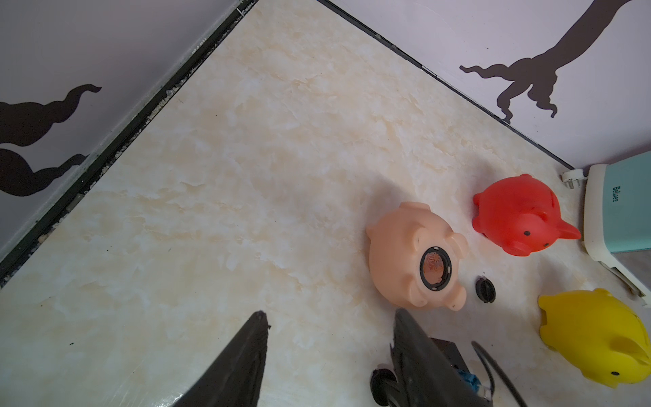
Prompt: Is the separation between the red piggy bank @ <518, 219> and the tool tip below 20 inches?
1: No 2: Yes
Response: 2

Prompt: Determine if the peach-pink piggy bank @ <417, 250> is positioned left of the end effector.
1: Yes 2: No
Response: 2

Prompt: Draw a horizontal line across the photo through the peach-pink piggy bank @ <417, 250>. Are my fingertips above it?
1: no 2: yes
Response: 1

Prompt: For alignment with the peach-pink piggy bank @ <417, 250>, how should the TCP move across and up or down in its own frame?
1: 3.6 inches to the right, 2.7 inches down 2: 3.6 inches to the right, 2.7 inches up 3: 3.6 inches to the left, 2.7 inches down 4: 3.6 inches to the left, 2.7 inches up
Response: 1

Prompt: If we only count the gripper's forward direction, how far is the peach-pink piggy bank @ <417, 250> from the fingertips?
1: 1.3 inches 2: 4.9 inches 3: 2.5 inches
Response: 2

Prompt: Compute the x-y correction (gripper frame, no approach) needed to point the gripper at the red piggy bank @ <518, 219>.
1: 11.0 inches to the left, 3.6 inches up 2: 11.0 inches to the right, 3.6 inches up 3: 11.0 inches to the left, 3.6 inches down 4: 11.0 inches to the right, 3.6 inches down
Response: 4

